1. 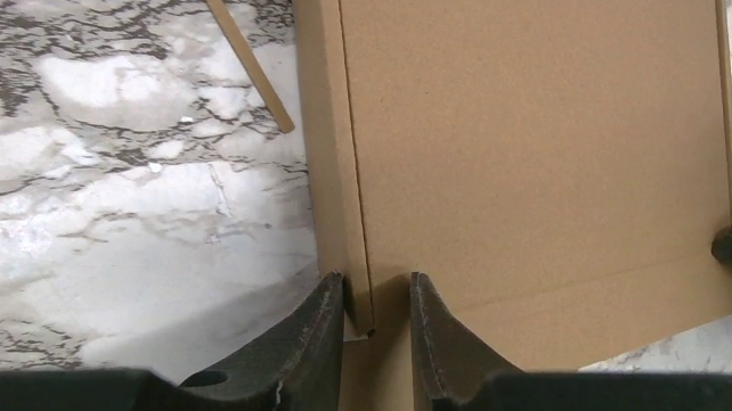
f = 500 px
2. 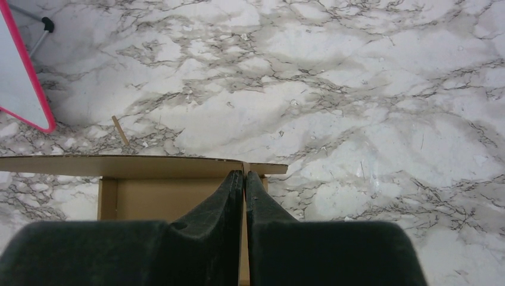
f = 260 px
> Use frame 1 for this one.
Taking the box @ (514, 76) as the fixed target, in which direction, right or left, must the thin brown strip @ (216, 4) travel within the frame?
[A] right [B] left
[A] right
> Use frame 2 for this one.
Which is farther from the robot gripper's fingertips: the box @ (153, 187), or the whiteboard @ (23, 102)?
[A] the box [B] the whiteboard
[B] the whiteboard
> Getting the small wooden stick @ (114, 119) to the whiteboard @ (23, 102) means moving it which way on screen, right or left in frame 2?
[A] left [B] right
[A] left
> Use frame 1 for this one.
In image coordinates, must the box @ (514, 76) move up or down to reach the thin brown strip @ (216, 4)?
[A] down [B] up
[B] up
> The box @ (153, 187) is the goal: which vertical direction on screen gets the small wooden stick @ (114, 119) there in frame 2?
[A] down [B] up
[A] down
